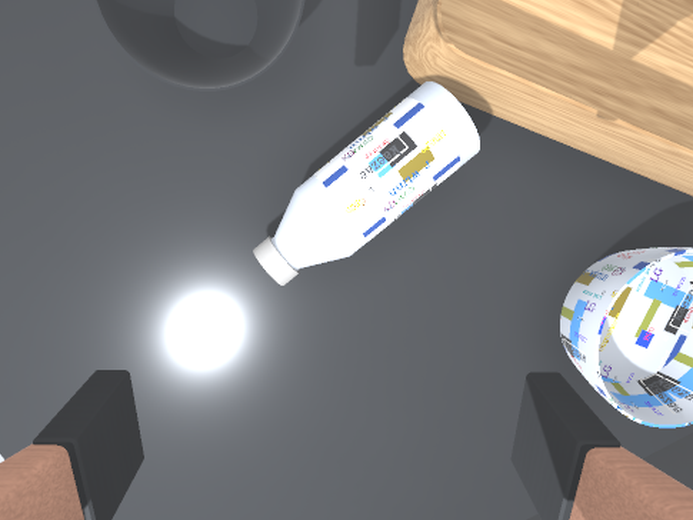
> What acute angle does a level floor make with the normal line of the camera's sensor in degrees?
78 degrees
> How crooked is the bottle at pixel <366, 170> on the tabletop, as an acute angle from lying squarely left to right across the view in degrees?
39 degrees
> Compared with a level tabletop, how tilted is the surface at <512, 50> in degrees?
0 degrees
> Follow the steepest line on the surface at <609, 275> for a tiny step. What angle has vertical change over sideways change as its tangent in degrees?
81 degrees
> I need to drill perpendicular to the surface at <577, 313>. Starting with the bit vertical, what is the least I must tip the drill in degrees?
79 degrees
